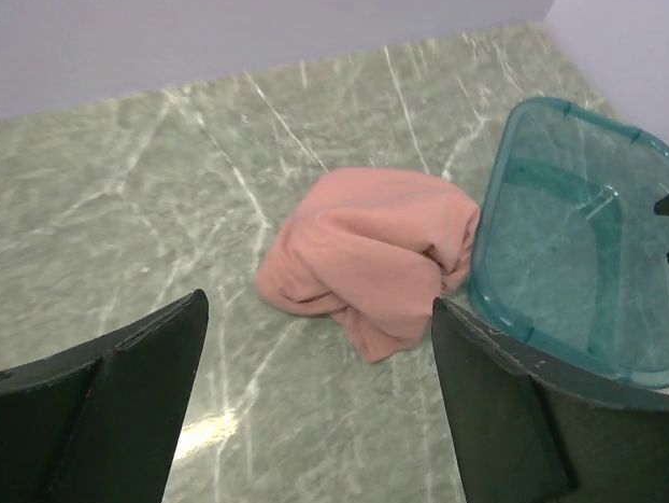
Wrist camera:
Query: I want to know how far pixel x=26, y=383 is from the camera. Report lengths in mm. Answer in JSON.
Result: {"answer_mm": 70}
Query: For this image, determine the depth of pixel x=146, y=334. Report lengths in mm. Answer in JSON.
Result: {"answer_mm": 103}
Query: How far would I have to move to get from pixel x=190, y=122 to pixel x=26, y=383 in a straight line (mm)? Answer in JSON.
Result: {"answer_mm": 561}
Query: Is pixel x=190, y=122 or pixel x=205, y=355 the nearer one? Answer in JSON.
Result: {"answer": "pixel x=205, y=355"}
